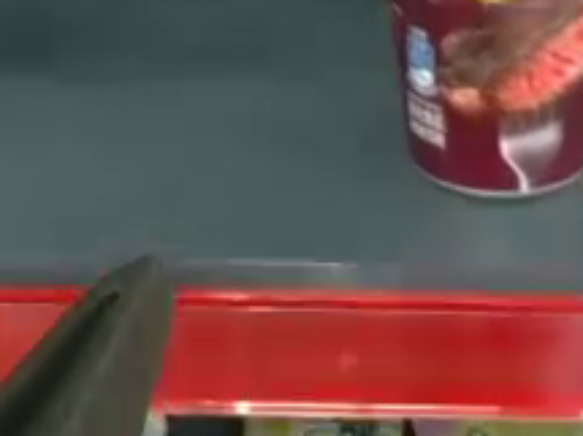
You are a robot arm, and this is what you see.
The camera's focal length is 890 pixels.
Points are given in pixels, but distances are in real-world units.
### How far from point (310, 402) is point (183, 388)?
About 39 millimetres

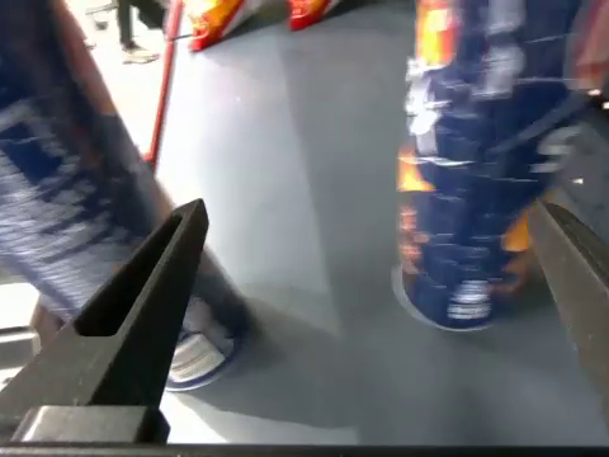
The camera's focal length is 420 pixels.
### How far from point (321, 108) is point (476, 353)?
About 257 millimetres

